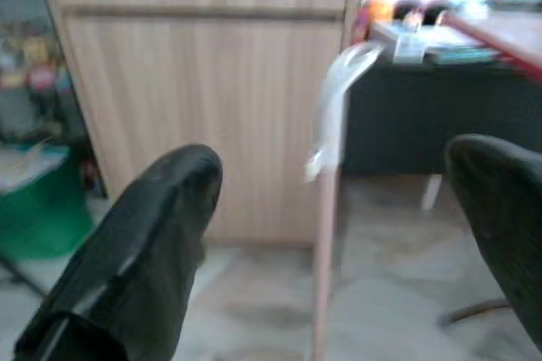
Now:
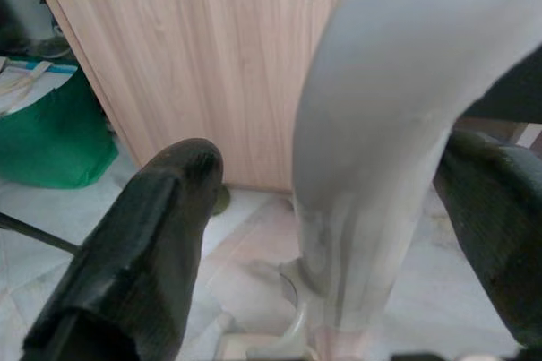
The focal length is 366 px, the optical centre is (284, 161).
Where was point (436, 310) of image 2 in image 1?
[383, 323]
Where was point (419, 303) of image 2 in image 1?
[370, 319]
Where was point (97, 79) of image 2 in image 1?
[103, 153]
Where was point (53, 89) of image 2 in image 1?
[47, 166]
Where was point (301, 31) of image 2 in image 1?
[267, 112]
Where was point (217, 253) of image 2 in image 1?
[197, 301]
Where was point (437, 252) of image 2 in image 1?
[378, 280]
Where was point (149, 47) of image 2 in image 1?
[153, 127]
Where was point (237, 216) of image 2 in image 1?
[212, 269]
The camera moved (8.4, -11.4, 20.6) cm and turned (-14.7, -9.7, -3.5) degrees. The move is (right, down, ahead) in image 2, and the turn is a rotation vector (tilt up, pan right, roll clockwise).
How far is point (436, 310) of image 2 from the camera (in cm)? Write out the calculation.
Match in image 1: (383, 323)
Lens distortion: small
With the camera's turn undone = (383, 323) rotated by (14.7, 9.7, 3.5) degrees = (435, 233)
Parallax in y = 233 - 310 = -77 px
Pixels from centre = 233 - 161 = 72 px
Depth = (focal length · move down - pixels from centre · move ahead) / parallax = (366 · (-11.4) - 72 · 20.6) / (-77) = (-4172.4 - 1483.2) / (-77) = -5655.6 / (-77) = 73.4 cm
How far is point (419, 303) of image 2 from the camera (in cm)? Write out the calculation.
Match in image 1: (370, 319)
Lens distortion: small
With the camera's turn undone = (370, 319) rotated by (14.7, 9.7, 3.5) degrees = (423, 228)
Parallax in y = 228 - 303 = -75 px
Pixels from centre = 228 - 161 = 67 px
Depth = (focal length · move down - pixels from centre · move ahead) / parallax = (366 · (-11.4) - 67 · 20.6) / (-75) = (-4172.4 - 1380.2) / (-75) = -5552.6 / (-75) = 74.0 cm
